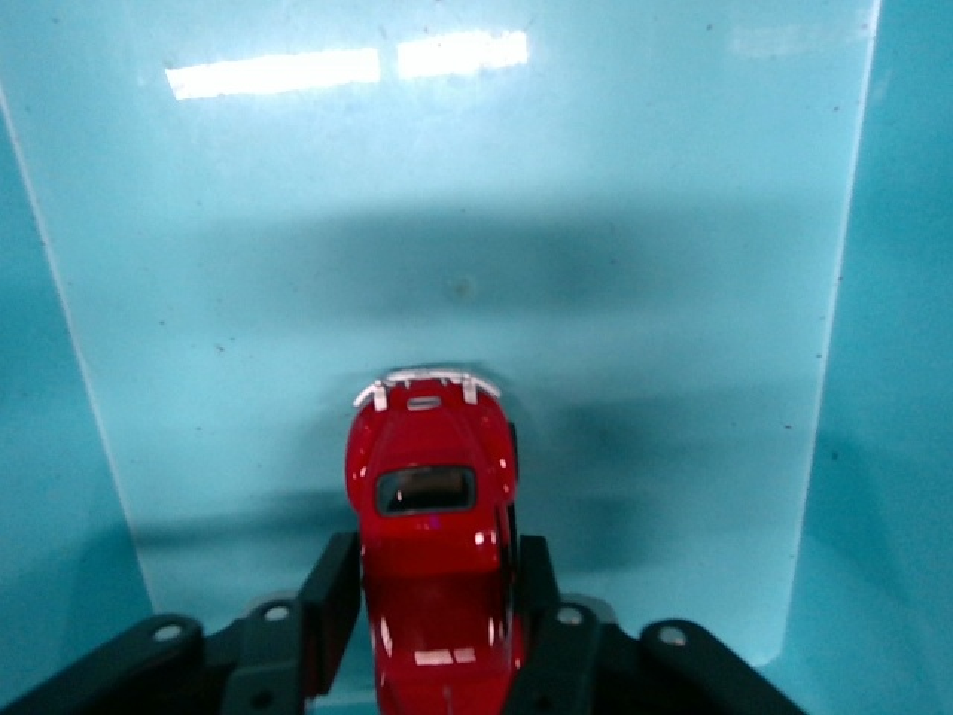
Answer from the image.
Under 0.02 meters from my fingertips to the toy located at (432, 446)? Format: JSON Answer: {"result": false}
